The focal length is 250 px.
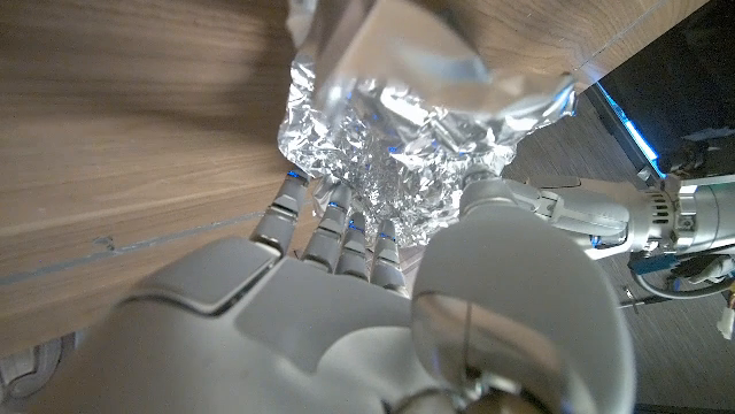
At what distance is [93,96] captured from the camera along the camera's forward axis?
127mm

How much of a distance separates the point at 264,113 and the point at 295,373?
0.597 ft

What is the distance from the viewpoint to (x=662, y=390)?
61.46 inches

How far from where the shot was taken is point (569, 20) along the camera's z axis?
1.006ft

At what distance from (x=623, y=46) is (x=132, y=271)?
0.867m

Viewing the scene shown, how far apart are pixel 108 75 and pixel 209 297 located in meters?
0.136

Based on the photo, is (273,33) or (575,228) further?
(575,228)

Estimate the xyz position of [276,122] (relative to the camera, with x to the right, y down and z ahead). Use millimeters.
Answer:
(-76, -69, 204)

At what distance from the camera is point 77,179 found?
0.162 meters

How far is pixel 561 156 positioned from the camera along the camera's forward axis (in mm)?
1782

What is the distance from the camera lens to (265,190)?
0.953ft

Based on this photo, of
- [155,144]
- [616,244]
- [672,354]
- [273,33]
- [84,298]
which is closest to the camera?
[273,33]

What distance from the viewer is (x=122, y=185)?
18.3 centimetres

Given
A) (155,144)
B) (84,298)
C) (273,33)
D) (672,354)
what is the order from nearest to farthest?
(273,33) < (155,144) < (84,298) < (672,354)

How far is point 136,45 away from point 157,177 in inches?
4.06

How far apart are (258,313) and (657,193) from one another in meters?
0.313

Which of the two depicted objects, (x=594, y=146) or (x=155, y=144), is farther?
(x=594, y=146)

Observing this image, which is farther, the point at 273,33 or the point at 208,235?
the point at 208,235

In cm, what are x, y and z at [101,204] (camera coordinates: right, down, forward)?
(-19.9, -0.8, 18.8)

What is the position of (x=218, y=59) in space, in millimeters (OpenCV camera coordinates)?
(-84, -80, 141)

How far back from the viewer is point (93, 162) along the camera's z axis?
0.514ft

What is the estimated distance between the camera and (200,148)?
0.622 feet

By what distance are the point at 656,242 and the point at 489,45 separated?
0.741 ft
